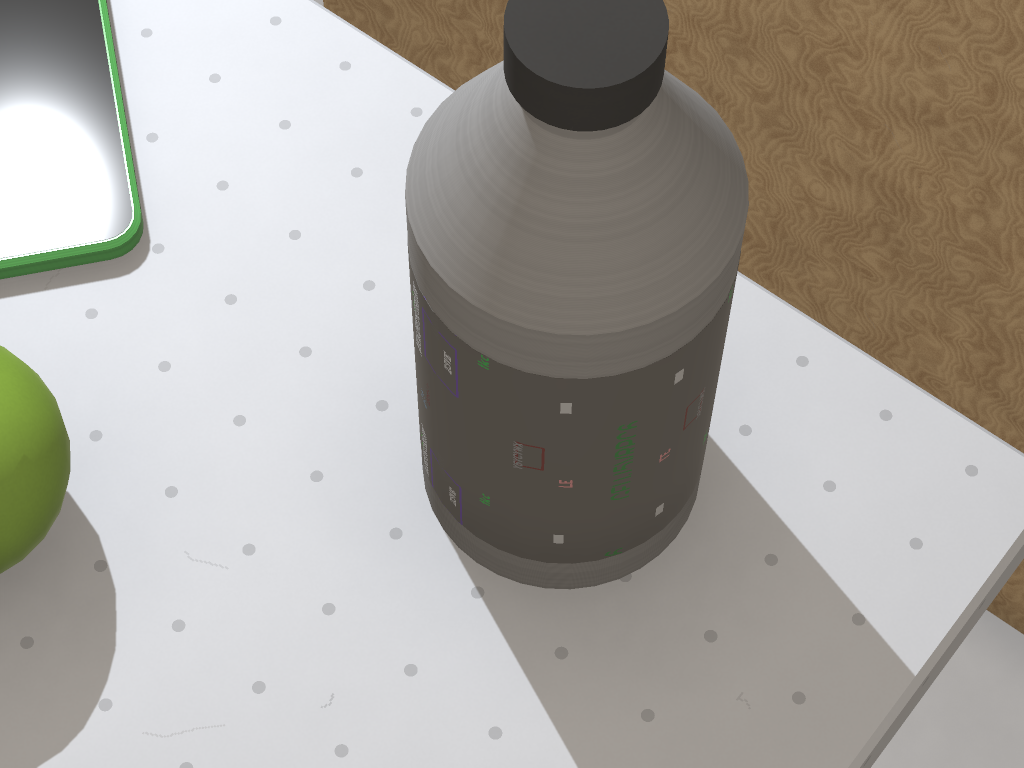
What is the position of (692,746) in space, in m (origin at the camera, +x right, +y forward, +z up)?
(0.042, 0.514, -0.085)

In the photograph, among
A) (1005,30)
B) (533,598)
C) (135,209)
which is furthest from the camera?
(1005,30)

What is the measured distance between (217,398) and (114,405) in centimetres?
2.6

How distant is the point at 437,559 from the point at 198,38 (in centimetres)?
17.4

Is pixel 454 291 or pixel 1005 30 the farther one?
pixel 1005 30

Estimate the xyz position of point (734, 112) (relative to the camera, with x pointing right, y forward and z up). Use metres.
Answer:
(0.120, 1.184, 0.146)

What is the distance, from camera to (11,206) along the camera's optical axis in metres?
0.577

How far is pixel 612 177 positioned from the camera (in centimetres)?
41.3

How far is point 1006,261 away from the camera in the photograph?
44.18 inches

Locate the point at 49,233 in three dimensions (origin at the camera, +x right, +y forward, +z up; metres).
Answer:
(-0.120, 0.573, 0.039)

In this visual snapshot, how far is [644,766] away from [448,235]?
14.9 centimetres

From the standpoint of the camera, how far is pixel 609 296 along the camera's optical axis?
0.424m

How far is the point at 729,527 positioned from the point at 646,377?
0.103 metres

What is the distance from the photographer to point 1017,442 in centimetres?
123.9

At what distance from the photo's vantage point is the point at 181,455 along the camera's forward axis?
21.67 inches

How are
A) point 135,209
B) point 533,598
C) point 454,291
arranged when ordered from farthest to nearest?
point 135,209
point 533,598
point 454,291

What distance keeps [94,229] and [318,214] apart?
0.193ft

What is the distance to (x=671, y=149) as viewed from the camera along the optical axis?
419 mm

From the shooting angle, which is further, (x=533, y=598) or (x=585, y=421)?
(x=533, y=598)

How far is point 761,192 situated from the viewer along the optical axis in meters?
1.224

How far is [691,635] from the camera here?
52.7 centimetres

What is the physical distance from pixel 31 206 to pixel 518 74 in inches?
8.64
